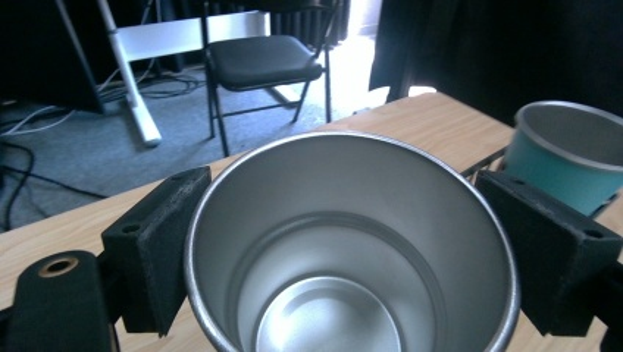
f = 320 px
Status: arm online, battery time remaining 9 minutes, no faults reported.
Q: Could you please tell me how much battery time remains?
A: The battery has 9 minutes remaining.
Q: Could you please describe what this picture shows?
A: A gripper's dark jaws are on either side of a metal cup above a light wooden surface, with a teal cup to the right and a black chair in the background.
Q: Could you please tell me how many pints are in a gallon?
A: Eight pints
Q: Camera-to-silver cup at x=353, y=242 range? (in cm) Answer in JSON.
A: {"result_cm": 11}
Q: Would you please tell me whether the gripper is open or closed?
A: The gripper is open, with its jaws apart around a cup.
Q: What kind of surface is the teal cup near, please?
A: A light wooden tabletop
